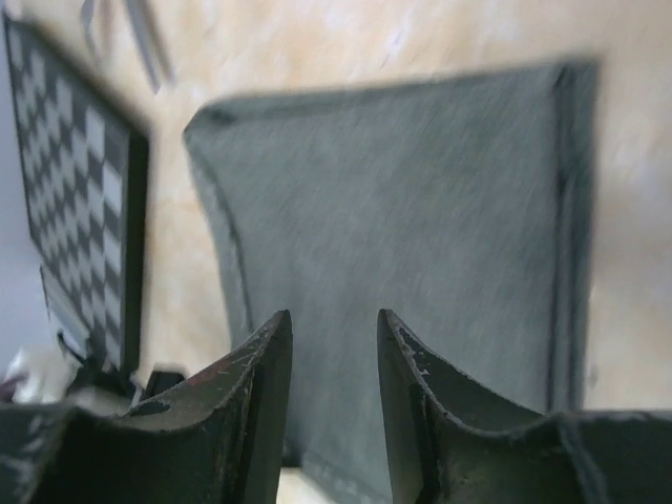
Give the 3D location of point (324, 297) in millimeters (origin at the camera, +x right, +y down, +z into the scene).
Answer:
(-6, 27, 269)

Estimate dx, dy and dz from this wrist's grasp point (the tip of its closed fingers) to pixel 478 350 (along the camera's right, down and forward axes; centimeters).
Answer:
(6.5, 2.3, 5.4)

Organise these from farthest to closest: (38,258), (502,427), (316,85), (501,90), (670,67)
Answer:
(38,258) > (316,85) > (501,90) > (670,67) > (502,427)

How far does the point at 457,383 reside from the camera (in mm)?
85

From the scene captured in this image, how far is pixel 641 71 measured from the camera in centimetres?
13.8

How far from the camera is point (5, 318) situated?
0.754 metres

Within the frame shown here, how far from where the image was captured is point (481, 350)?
0.661 ft

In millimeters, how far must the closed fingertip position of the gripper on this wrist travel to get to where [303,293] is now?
135

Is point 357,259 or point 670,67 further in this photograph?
point 357,259

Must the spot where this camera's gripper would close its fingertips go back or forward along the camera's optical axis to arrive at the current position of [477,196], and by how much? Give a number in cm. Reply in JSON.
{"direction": "forward", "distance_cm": 3.7}

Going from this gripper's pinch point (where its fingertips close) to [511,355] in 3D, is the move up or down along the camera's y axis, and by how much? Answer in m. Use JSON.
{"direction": "down", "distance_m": 0.023}

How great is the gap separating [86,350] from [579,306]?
0.669 m

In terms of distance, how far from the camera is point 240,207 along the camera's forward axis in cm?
31.0

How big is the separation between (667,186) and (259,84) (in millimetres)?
210

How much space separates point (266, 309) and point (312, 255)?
71mm

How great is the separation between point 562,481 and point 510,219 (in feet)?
0.518

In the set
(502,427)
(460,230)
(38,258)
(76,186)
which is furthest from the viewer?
(38,258)

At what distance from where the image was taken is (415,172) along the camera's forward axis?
205mm

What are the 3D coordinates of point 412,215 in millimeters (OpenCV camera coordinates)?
(36, -17, 212)

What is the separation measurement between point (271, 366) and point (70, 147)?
0.456 metres

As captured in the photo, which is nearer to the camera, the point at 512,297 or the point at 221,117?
the point at 512,297

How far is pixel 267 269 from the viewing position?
1.000ft

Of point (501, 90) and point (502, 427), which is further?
point (501, 90)

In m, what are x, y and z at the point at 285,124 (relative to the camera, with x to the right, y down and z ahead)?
(-0.029, -0.072, 0.259)

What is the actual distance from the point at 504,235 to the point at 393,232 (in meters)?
0.057

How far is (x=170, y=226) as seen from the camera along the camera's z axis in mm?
391

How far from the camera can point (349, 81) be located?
0.719 ft
